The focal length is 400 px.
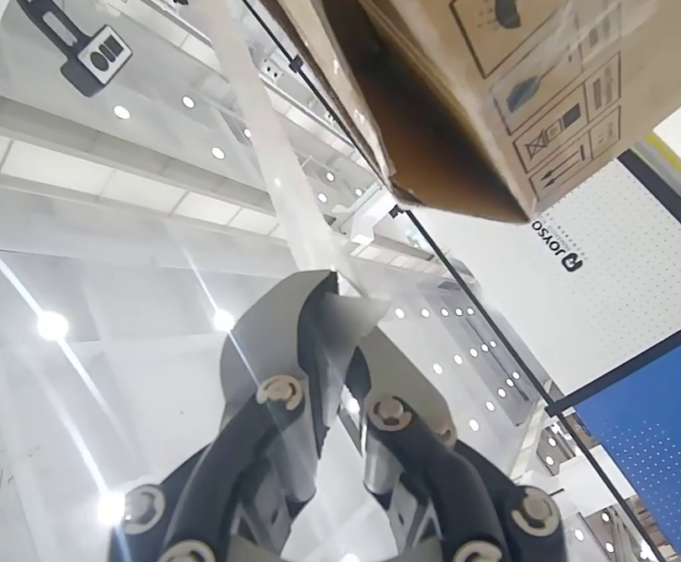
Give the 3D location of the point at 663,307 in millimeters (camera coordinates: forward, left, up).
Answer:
(1890, -1560, -125)

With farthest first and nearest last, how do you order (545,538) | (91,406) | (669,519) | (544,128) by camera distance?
(91,406)
(669,519)
(544,128)
(545,538)

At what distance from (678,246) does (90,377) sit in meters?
5.012

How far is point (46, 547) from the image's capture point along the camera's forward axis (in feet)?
10.504

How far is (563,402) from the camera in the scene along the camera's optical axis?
2.102 metres

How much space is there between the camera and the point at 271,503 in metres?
0.082

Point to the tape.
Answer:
[267,139]

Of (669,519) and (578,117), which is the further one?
(669,519)

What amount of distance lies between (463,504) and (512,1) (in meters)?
0.127

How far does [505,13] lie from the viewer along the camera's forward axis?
0.375 feet

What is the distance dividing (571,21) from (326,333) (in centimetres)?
12.4

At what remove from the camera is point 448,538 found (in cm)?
6.2

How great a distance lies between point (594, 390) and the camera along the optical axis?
2.039m

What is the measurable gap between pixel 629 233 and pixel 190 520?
95.25 inches

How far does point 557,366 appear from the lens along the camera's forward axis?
2119 mm

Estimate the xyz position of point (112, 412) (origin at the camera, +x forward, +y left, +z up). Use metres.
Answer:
(4.111, 2.438, -1.397)

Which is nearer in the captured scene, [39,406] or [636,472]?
[636,472]

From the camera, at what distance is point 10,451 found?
3.390 m
